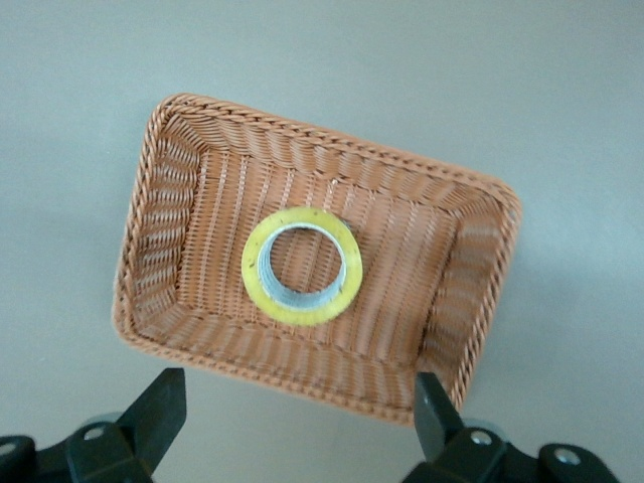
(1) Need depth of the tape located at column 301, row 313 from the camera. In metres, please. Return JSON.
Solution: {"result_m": 0.371}
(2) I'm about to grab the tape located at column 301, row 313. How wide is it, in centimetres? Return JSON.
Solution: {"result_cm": 11.3}
